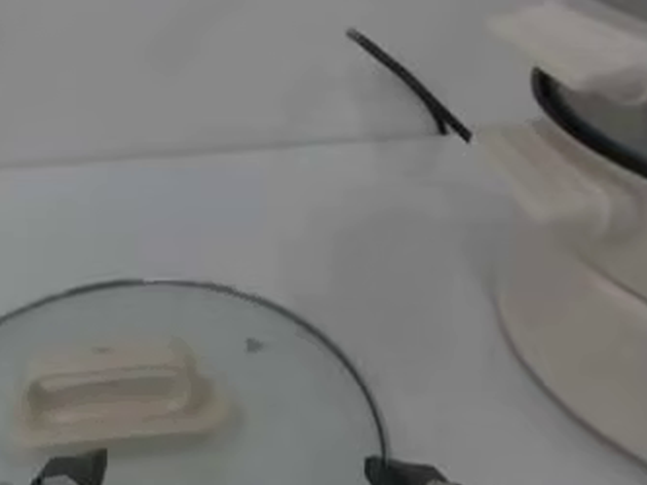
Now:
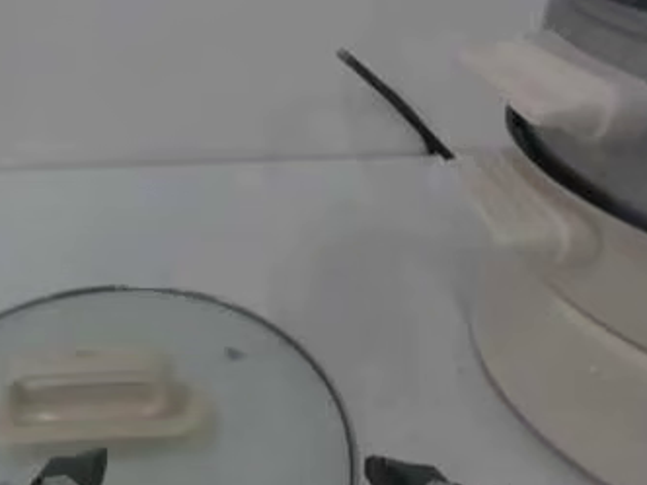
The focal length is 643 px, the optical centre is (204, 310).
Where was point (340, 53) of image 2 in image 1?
[350, 33]
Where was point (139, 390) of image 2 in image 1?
[161, 385]
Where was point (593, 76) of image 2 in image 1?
[632, 36]
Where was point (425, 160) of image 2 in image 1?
[443, 140]
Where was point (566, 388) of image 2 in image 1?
[604, 368]
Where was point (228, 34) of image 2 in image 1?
[234, 19]
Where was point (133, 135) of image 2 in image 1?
[140, 127]
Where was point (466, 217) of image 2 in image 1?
[485, 197]
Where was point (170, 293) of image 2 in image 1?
[185, 285]
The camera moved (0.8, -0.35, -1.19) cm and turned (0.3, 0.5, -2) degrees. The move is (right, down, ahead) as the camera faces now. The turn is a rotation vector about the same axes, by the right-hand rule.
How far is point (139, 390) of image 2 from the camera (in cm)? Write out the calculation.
Match in image 1: (161, 385)
Lens distortion: small
Without the rotation = (161, 385) rotated by (-0.3, -0.5, 2) degrees = (153, 387)
Parallax in x = 153 - 139 = 14 px
Pixels from centre = 153 - 204 = -51 px
Depth = (focal length * move right - pixels from centre * move ahead) / parallax = (643 * 0.8 - (-51) * (-1.19)) / 14 = (514.4 - 60.69) / 14 = 453.71 / 14 = 32.4 cm
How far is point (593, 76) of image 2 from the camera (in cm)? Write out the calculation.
Match in image 1: (632, 36)
Lens distortion: too large to triangulate
Estimated depth ≈ 25.7 cm
